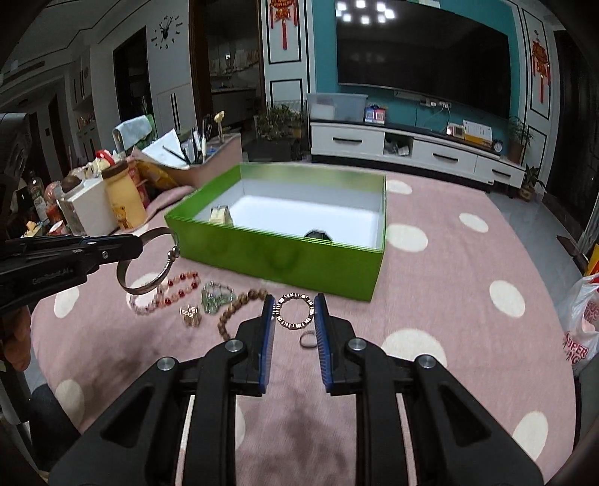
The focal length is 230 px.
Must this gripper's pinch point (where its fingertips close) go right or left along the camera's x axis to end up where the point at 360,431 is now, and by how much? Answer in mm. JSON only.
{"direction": "right", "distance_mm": 16}

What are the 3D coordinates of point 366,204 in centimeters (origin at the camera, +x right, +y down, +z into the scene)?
(12.3, -6.7, 38.7)

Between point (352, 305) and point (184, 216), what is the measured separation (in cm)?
26.1

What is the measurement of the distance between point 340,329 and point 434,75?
222.1 cm

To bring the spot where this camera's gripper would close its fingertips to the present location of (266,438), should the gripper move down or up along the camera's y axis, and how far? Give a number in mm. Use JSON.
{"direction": "down", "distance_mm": 120}

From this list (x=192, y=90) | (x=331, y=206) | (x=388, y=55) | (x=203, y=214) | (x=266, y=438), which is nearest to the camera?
(x=266, y=438)

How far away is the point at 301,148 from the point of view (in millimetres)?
1990

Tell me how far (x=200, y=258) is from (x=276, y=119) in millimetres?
1887

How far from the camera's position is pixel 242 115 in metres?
3.294

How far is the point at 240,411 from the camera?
0.153 meters

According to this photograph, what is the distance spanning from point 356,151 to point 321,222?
1598 mm

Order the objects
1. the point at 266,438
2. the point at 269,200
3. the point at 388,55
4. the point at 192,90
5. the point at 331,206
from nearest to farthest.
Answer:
1. the point at 266,438
2. the point at 331,206
3. the point at 269,200
4. the point at 388,55
5. the point at 192,90

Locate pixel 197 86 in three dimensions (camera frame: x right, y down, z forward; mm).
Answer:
(-1129, -1802, 2020)

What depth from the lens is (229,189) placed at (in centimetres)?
41.1

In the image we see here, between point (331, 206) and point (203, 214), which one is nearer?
point (203, 214)

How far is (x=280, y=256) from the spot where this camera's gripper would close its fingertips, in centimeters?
11.6

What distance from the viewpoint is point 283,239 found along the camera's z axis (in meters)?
0.225

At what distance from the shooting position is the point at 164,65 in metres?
1.864

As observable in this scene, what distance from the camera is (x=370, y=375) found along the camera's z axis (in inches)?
2.47

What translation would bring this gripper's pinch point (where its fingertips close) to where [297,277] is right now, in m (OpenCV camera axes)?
(0.001, 0.002, 0.125)

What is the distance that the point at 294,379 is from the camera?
0.178 metres

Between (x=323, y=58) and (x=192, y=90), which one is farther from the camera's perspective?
(x=192, y=90)

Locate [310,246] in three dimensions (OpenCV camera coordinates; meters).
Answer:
(0.014, 0.004, 0.220)

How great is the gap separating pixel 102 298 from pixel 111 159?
0.906ft

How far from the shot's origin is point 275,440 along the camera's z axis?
0.432ft

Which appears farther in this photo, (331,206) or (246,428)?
(331,206)

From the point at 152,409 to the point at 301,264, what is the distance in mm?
202
